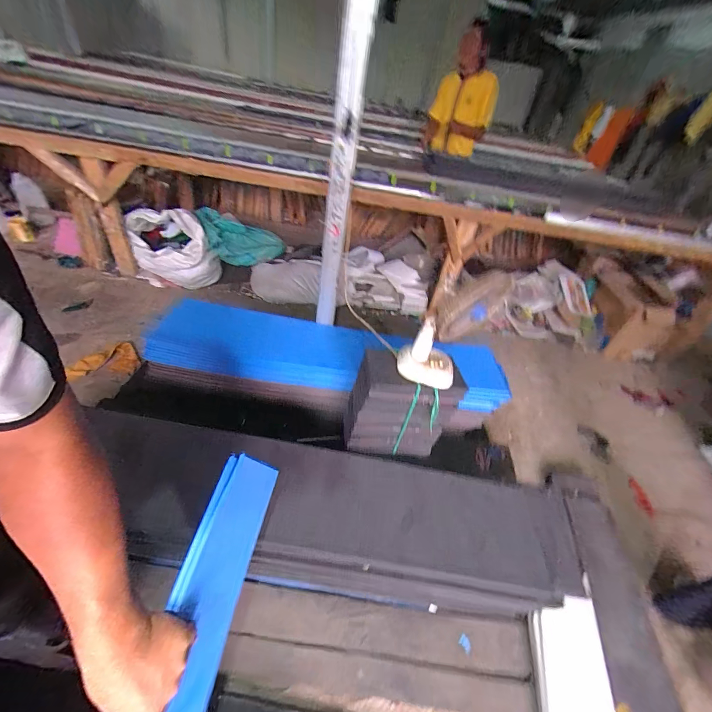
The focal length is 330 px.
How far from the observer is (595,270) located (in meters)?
2.002

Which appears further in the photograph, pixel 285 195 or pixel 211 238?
pixel 285 195

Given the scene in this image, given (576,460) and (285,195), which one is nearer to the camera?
(576,460)

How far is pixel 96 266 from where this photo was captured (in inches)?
73.02

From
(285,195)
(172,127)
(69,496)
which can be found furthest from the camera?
(285,195)

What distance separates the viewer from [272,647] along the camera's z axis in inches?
35.75

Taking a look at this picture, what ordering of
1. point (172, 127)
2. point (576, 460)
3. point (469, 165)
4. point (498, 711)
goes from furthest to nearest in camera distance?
point (469, 165) > point (172, 127) > point (576, 460) > point (498, 711)

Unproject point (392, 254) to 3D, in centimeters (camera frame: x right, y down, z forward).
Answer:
(26.5, -74.6, 241.6)

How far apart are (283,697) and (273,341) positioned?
1040 mm

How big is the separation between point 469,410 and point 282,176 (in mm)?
1304

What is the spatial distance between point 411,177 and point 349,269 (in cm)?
62.9

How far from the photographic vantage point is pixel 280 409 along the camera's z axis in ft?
4.377

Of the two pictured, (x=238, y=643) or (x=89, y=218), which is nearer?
(x=238, y=643)

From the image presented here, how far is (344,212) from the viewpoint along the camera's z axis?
3.564 ft

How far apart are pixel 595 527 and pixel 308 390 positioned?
3.949 feet

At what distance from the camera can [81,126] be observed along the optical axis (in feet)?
4.484

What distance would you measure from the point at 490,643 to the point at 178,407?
1283 millimetres

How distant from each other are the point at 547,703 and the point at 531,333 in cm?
181.3

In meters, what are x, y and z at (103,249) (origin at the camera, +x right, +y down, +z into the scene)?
(-1.374, -0.582, 1.792)

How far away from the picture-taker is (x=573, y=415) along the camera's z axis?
1.664 m

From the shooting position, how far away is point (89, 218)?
1.648m

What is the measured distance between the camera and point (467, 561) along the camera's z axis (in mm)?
867

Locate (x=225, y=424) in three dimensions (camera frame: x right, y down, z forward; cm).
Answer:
(-52.2, 27.3, 132.1)
